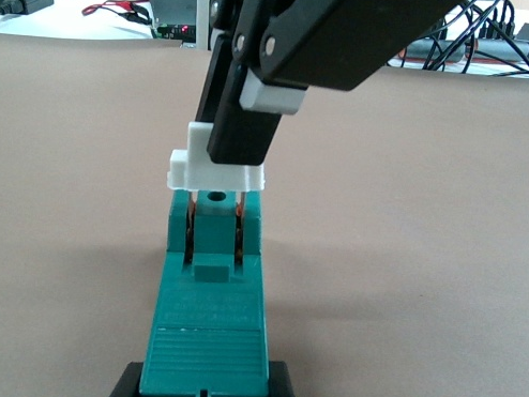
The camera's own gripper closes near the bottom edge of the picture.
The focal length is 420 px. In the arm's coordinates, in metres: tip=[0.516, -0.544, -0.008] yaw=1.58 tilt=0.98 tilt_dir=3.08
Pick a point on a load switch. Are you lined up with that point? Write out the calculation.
Load switch: at (210, 320)
Going straight down, the gripper lands at: (207, 385)
Offset right in the picture ≈ -0.001 m
Offset up in the picture ≈ 0.009 m
Picture right, in the arm's axes = (cos(yaw), sin(yaw)) = (cos(1.58), sin(1.58)) = (-0.009, 1.000)
Picture up, in the arm's axes = (-sin(yaw), cos(yaw)) = (-1.000, -0.009)
Move = offset right × picture right + offset up × picture up = -0.001 × (-0.009, 1.000) + 0.009 × (-1.000, -0.009) = (-0.009, -0.001) m
Goal = tip + move = (0.516, -0.544) + (-0.009, -0.001) = (0.507, -0.545) m
Distance to move = √((-0.009)² + (-0.001)²) = 0.009 m
Lined up (within 0.02 m)? 0.009 < 0.02, so yes
